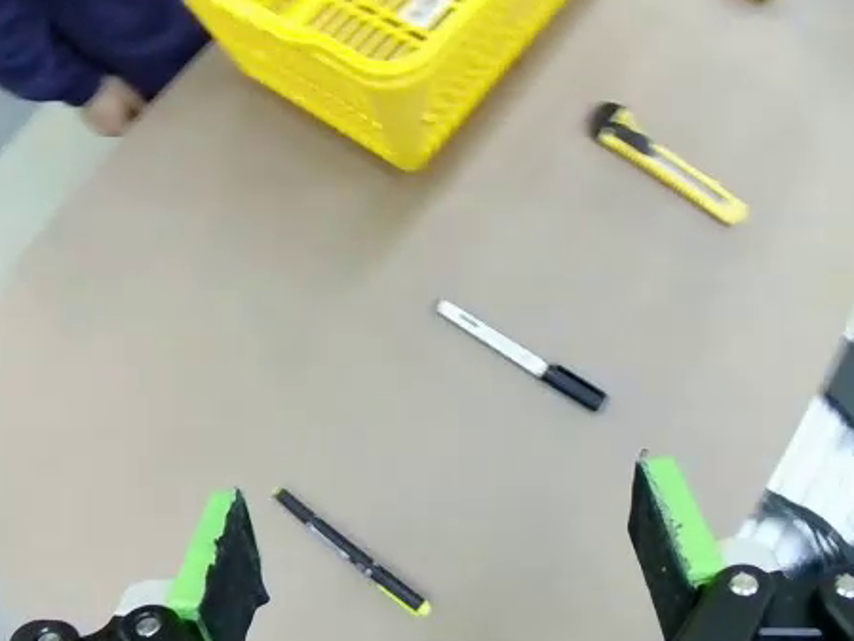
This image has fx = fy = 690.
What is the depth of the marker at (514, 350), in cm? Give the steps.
True size: about 13.7 cm
Endpoints: (437, 304), (603, 404)
Apparent size = sqrt((603 - 437)^2 + (404 - 304)^2) = 194 px
Distance = focal length * true size / apparent size = 690 * 13.7 / 194 = 48.7 cm
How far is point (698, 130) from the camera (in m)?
0.52
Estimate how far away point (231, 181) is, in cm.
54.5
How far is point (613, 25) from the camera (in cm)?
56.0
